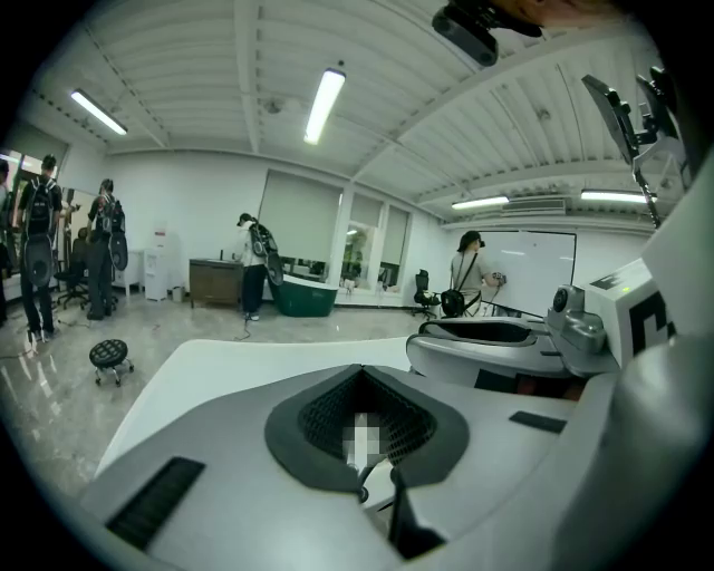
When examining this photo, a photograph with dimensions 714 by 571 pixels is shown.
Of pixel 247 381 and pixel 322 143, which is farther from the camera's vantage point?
pixel 322 143

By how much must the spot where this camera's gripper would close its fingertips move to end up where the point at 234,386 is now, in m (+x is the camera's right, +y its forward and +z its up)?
(-0.457, 0.360, -0.310)

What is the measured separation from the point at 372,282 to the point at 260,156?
3488 millimetres

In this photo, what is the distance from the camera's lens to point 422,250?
4.34 m

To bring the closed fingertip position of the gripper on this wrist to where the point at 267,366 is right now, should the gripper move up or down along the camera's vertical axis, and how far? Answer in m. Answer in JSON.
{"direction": "down", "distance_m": 0.283}

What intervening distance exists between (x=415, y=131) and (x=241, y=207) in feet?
9.66

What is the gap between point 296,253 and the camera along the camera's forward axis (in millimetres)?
3160

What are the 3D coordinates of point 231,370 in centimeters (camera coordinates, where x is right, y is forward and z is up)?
(-50.4, 52.6, -33.6)

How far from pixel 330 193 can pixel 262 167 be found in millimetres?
1404

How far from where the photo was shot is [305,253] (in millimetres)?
3243

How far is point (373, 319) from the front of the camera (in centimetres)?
324.6

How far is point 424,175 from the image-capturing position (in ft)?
9.02

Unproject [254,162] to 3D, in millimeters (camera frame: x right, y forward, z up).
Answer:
(-1913, 2378, 2238)

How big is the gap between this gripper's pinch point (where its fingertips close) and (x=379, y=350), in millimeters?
849

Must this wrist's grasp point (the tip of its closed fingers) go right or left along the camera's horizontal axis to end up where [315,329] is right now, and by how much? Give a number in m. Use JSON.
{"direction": "left", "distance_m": 0.647}

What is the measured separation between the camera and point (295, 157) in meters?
2.46

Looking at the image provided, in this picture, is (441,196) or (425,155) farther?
(441,196)

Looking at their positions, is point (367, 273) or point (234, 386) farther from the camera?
point (367, 273)

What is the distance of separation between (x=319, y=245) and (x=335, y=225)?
537mm

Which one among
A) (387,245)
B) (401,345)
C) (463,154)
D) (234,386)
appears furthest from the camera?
(387,245)

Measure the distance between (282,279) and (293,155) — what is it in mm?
2213

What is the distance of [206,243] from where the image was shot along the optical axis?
229.9 cm

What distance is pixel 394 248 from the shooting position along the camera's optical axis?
4099 mm

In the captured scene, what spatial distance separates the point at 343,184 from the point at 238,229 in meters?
2.21

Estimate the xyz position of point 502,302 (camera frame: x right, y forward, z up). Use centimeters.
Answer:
(159.2, 156.4, -19.8)

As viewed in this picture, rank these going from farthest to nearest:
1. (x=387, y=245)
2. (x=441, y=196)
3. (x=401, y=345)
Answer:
(x=387, y=245), (x=441, y=196), (x=401, y=345)

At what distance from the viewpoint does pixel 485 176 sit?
2182mm
